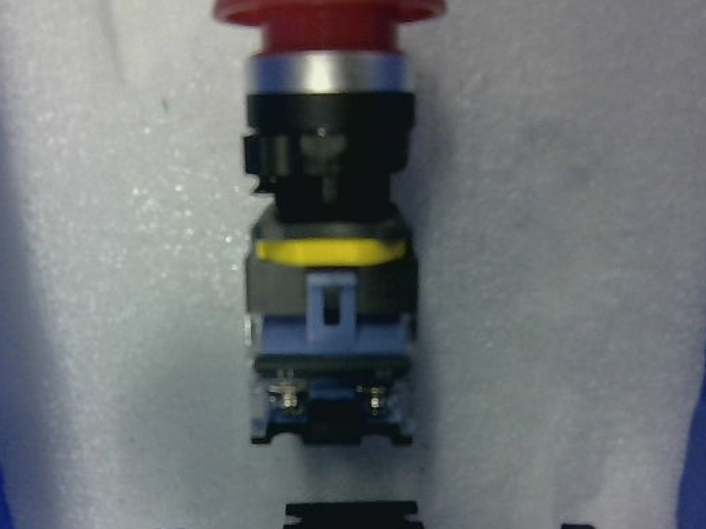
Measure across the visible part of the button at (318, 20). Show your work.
Physical size ≈ 3.1 cm
Endpoints: (224, 20), (413, 20)
Size in pixels = 413 - 224 = 189 px
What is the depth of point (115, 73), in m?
0.127
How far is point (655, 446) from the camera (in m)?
0.149
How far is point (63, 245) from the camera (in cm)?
13.6
